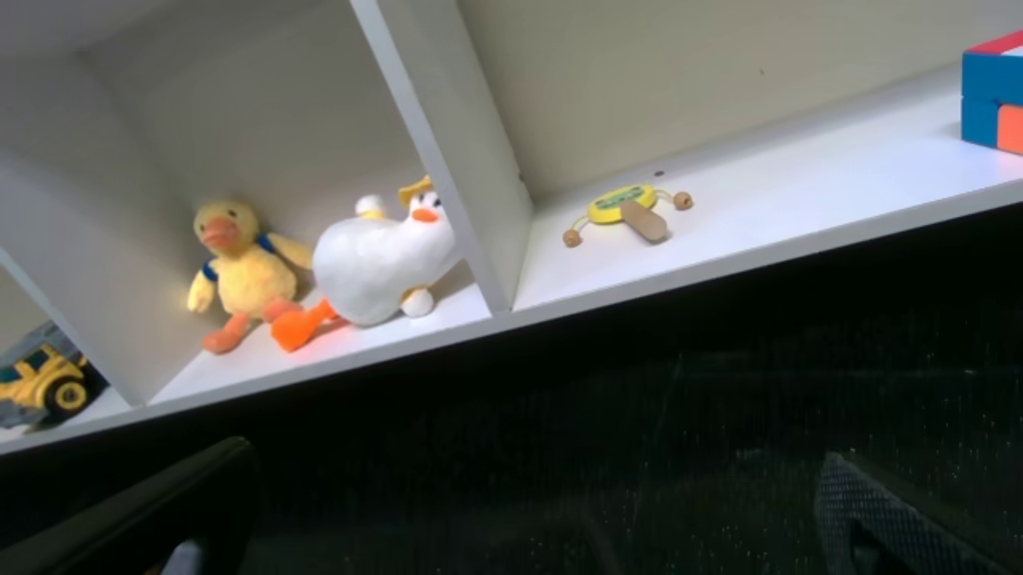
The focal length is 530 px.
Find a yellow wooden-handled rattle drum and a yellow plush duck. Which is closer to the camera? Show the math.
Yellow wooden-handled rattle drum: pixel (624, 205), depth: about 37.1 cm
Yellow plush duck: pixel (246, 273), depth: about 45.3 cm
Compare the depths: 37.1 < 45.3
Closer: yellow wooden-handled rattle drum
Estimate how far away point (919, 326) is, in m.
0.306
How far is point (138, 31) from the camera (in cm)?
41.6
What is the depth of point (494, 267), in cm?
31.2
